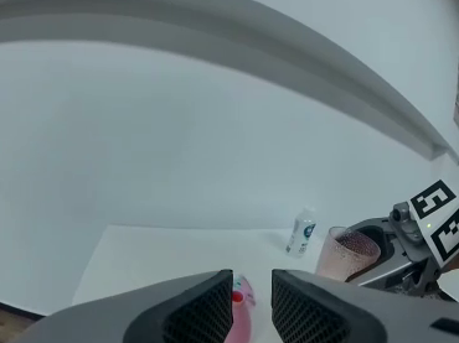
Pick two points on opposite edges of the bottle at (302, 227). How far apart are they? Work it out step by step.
Physical span: about 17.9 cm
Endpoints: (294, 256), (309, 207)
Span in the image = sqrt((309 - 294)^2 + (256 - 207)^2) = 51 px
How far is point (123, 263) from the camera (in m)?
0.412
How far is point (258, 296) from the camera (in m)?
0.428
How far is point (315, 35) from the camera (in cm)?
50.5
